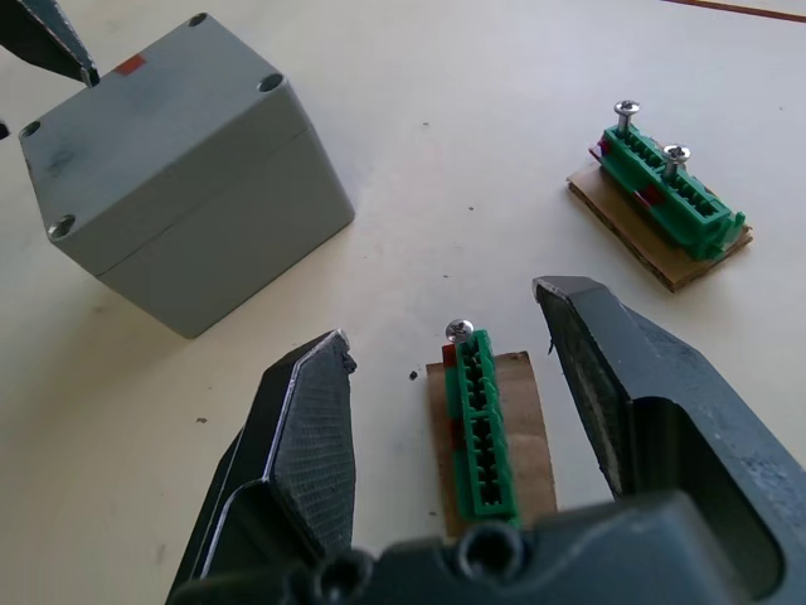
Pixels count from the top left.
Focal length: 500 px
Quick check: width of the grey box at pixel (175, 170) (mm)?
77

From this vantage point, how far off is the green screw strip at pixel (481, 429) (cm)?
12

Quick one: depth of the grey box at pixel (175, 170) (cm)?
13

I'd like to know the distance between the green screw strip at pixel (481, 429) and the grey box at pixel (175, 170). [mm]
106

